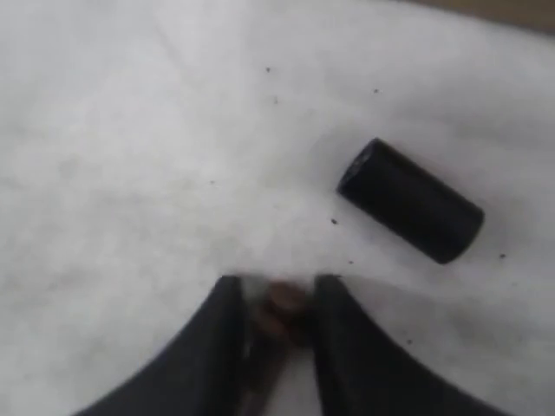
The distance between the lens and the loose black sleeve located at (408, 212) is 0.11 meters.
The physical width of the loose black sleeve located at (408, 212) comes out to 0.02 meters.
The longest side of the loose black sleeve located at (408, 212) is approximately 0.04 meters.
